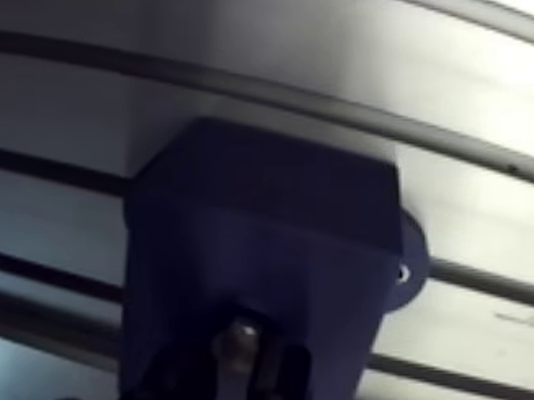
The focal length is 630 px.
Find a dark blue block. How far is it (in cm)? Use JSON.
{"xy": [262, 211], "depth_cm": 16.2}
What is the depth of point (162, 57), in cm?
21.2
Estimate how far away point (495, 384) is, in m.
0.280
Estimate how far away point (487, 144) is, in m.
0.224
